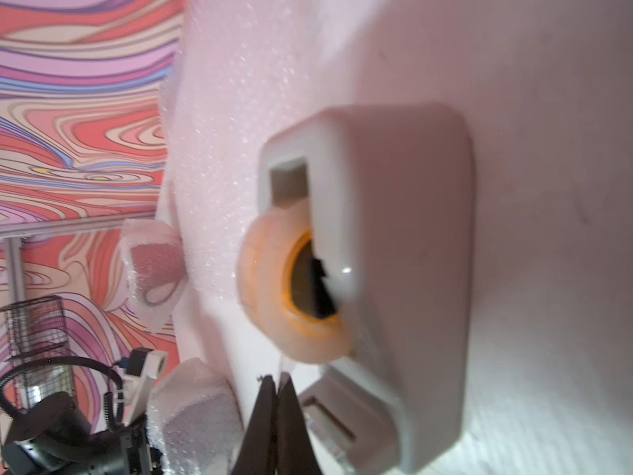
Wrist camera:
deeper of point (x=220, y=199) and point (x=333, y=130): point (x=220, y=199)
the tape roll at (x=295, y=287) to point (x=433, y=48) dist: 8 cm
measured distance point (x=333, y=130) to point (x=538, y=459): 11 cm
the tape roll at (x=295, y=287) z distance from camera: 8 cm
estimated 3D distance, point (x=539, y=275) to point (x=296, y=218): 7 cm
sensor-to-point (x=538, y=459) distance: 9 cm
